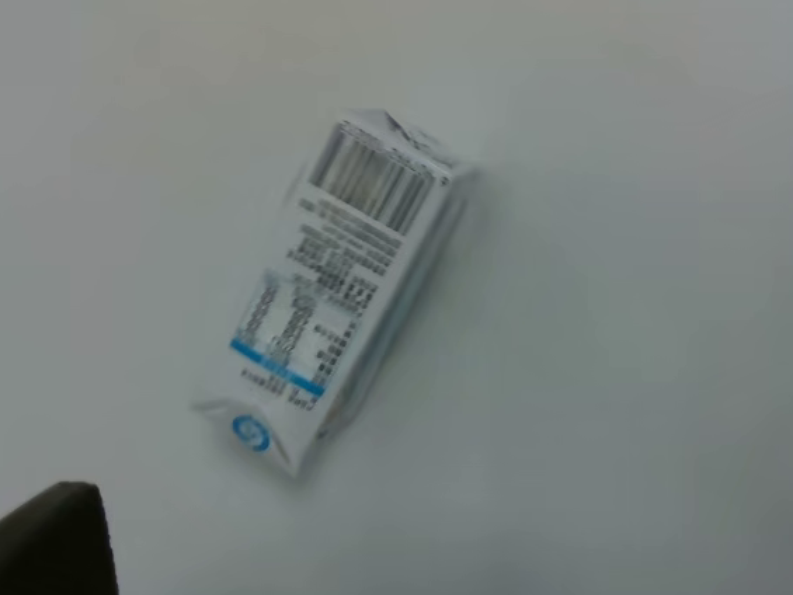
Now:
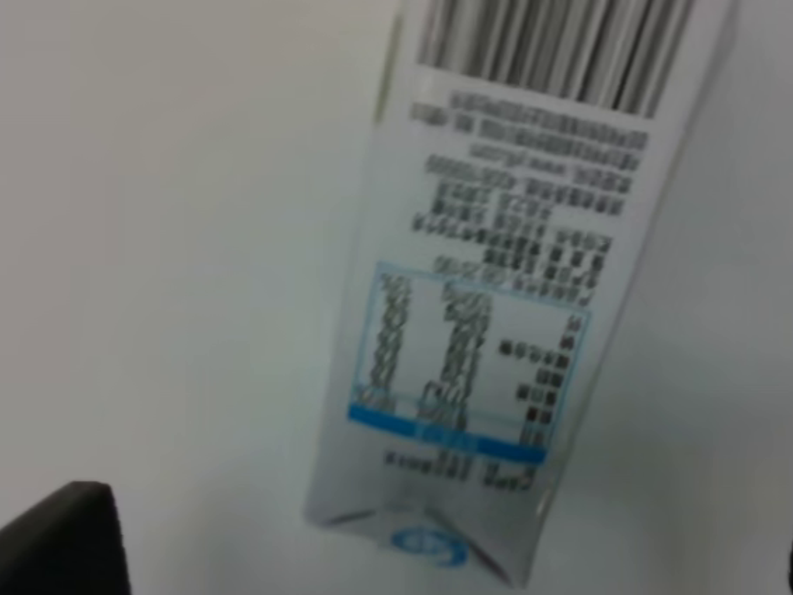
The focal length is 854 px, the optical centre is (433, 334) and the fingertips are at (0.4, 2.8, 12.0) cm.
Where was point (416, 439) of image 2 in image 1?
[260, 365]
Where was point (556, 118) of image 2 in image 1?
[363, 223]
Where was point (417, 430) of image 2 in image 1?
[262, 360]
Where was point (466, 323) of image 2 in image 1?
[301, 310]
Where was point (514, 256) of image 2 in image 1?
[331, 282]
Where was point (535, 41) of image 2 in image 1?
[361, 187]
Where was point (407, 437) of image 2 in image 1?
[256, 363]
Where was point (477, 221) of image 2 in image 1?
[318, 260]
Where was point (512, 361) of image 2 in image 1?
[319, 336]
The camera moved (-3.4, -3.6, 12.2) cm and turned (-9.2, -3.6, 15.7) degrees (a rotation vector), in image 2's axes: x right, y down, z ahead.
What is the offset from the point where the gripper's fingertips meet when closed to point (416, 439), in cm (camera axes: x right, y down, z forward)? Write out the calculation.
Match in image 1: (260, 365)
Lens distortion: small
Without the rotation = (260, 365) rotated by (9.2, 3.6, -15.7) degrees = (310, 268)
Disparity in y = 268 - 439 = -171 px
Pixels from centre = 268 - 334 = -66 px
Depth = (focal length · move down - pixels from centre · move ahead) / disparity = (854 · (-3.6) - (-66) · 12.2) / (-171) = (-3074.4 - (-805.2)) / (-171) = -2269.2 / (-171) = 13.3 cm
Right of the camera = (x - centre x) · depth / focal length = (416 - 433) · 13.3 / 854 = -0.3 cm
Down from the camera = (y - centre y) · depth / focal length = (439 - 334) · 13.3 / 854 = 1.6 cm
From the fingertips = (right, down, depth) - fingertips = (-0.3, 1.6, 13.3) - (0.4, 2.8, 12.0) = (-0.7, -1.2, 1.3) cm
Between the fingers? no
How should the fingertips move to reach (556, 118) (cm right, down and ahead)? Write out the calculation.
Match in image 1: (363, 223)
Lens distortion: small
Without the rotation = (363, 223) rotated by (9.2, 3.6, -15.7) degrees = (368, 99)
Disparity in x = 368 - 556 = -188 px
Pixels from centre = 368 - 433 = -65 px
Depth = (focal length · move right - pixels from centre · move ahead) / disparity = (854 · (-3.4) - (-65) · 12.2) / (-188) = (-2903.6 - (-793)) / (-188) = -2110.6 / (-188) = 11.2 cm
Right of the camera = (x - centre x) · depth / focal length = (556 - 433) · 11.2 / 854 = 1.6 cm
Down from the camera = (y - centre y) · depth / focal length = (118 - 334) · 11.2 / 854 = -2.8 cm
From the fingertips = (right, down, depth) - fingertips = (1.6, -2.8, 11.2) - (0.4, 2.8, 12.0) = (1.2, -5.6, -0.8) cm
Between the fingers? no
